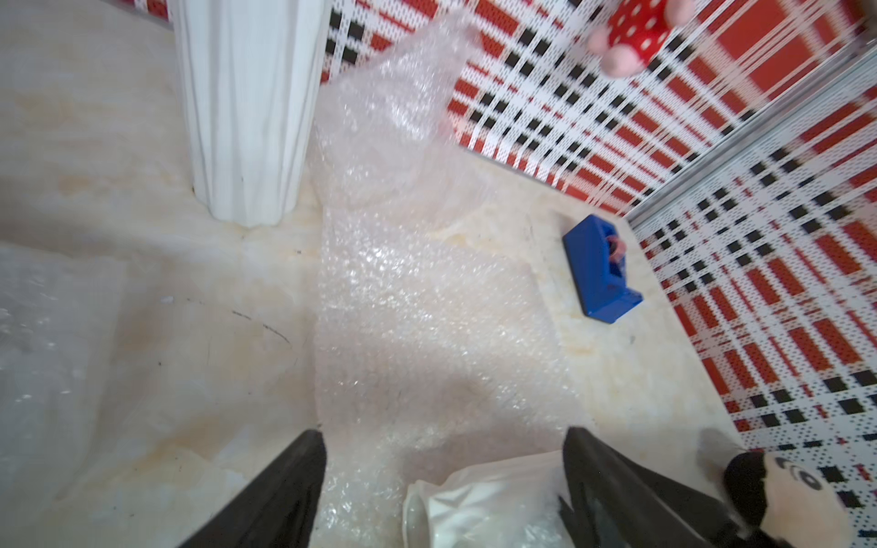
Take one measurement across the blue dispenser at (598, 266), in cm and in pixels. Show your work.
True size ~ 15.5 cm
Edge pixels: (581, 222), (618, 317)
Size in the image = sqrt((618 - 581)**2 + (317 - 222)**2) = 102 px
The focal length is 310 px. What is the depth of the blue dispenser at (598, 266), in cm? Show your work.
Depth = focal length * true size / size in the image = 310 * 15.5 / 102 = 47.1 cm
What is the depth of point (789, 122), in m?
0.579
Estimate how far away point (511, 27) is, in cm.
44.3
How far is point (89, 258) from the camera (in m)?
0.209
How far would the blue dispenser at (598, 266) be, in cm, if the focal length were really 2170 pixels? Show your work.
Depth = focal length * true size / size in the image = 2170 * 15.5 / 102 = 329.8 cm
